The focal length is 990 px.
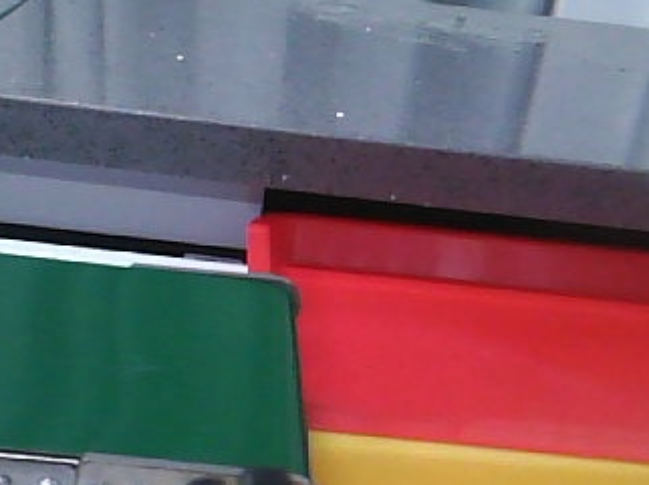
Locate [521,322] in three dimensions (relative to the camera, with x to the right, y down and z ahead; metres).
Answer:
(0.118, 0.049, 0.615)

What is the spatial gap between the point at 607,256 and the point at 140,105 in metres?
0.31

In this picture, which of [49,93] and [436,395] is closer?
[436,395]

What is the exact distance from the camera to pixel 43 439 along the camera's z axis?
1.042 feet

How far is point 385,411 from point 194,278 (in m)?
0.12

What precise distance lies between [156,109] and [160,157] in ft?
0.10

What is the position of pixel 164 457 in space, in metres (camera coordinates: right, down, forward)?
(-0.052, 0.071, 0.319)

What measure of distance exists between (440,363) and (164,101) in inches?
9.32

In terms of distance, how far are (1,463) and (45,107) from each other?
0.32m

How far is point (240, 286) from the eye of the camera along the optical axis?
1.473 feet

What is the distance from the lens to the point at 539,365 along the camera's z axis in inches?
22.40

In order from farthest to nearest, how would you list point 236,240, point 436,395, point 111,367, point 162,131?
point 236,240
point 162,131
point 436,395
point 111,367

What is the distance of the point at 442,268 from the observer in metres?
0.65

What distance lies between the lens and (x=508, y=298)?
64.4 cm

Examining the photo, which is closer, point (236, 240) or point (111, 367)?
point (111, 367)

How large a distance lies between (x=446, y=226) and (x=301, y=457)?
338 millimetres

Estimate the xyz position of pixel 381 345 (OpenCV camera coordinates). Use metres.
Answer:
(0.032, 0.058, 0.561)

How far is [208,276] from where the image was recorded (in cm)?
45.3

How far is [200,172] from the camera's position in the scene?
0.61 meters

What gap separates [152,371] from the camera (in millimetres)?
369

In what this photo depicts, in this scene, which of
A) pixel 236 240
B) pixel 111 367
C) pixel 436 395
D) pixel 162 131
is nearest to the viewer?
pixel 111 367

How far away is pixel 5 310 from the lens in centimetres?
39.4
